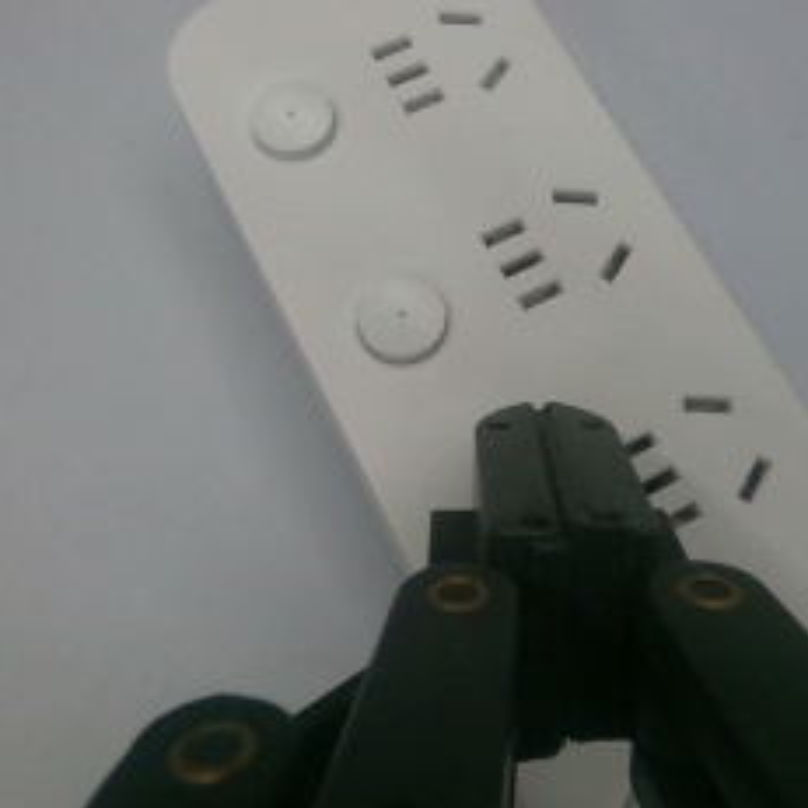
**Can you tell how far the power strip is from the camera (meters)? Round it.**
0.12 meters

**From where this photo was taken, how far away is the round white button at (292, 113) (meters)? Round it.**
0.13 meters

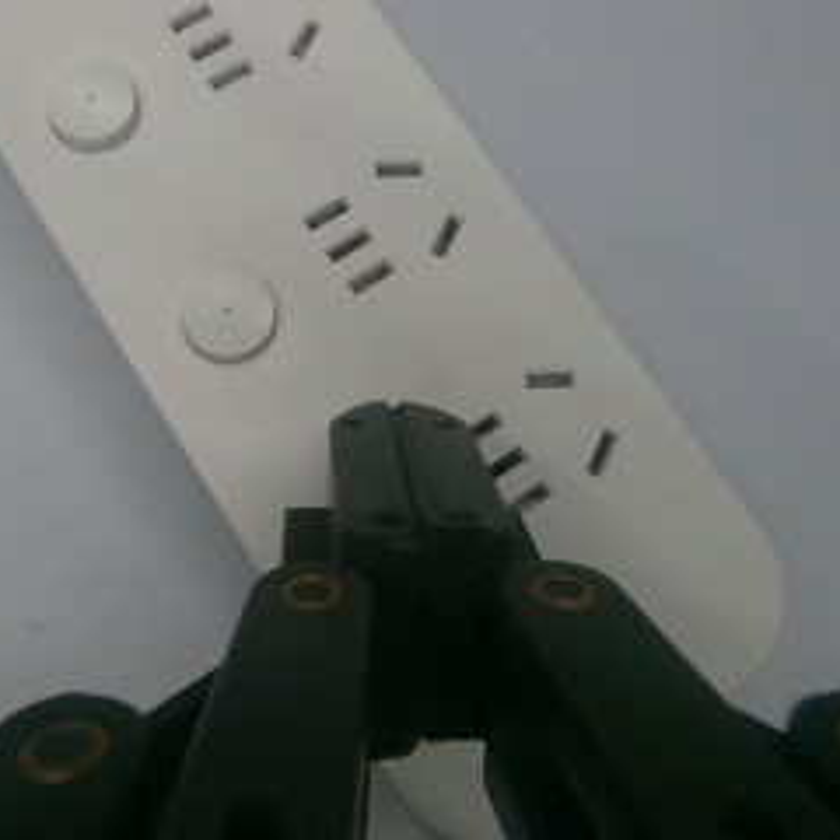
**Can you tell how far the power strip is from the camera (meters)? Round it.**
0.12 meters

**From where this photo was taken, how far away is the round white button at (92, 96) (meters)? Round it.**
0.12 meters

